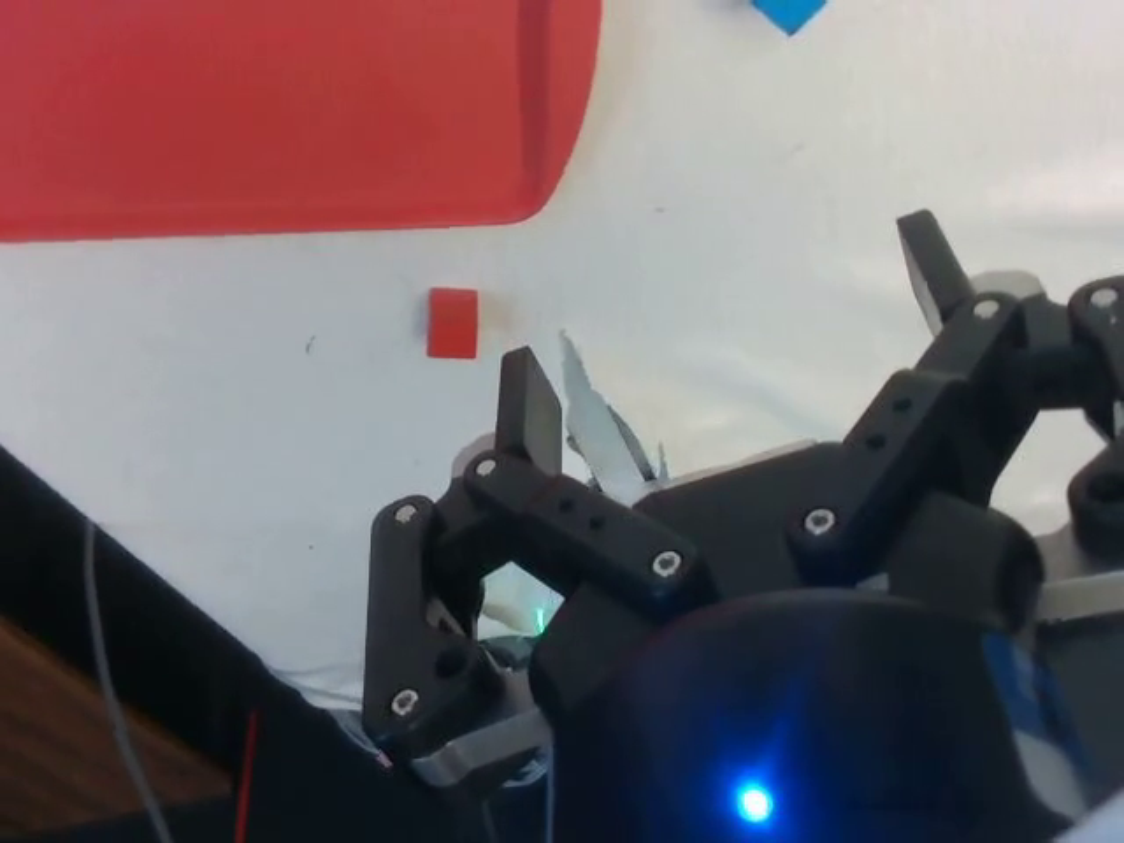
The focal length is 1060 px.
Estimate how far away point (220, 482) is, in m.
0.745
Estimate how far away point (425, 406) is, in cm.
69.9
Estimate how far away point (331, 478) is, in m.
0.749
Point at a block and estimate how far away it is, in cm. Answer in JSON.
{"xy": [453, 308], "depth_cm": 62.0}
